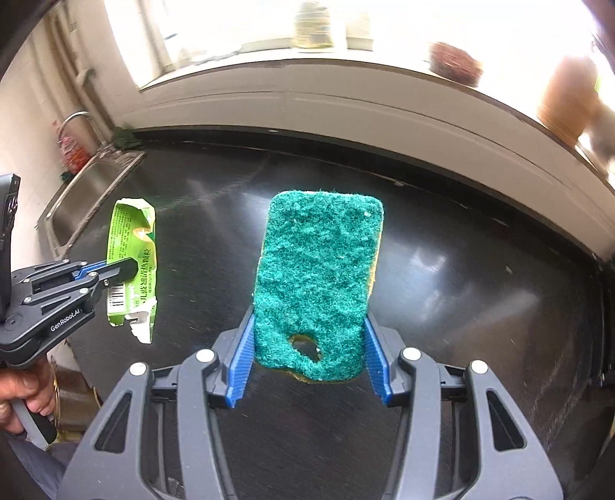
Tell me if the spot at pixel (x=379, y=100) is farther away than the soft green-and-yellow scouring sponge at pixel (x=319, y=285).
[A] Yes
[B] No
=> [A]
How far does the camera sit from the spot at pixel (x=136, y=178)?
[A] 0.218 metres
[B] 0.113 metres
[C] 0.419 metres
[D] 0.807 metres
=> [C]
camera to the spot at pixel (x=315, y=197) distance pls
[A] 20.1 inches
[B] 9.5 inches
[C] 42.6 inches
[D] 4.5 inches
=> [D]
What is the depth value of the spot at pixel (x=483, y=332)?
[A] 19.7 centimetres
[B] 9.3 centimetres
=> [A]
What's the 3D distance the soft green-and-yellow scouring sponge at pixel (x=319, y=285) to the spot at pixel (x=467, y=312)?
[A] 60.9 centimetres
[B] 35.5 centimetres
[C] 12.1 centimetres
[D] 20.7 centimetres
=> [D]
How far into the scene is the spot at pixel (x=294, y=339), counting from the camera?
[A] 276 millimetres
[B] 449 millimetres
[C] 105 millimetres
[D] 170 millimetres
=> [C]
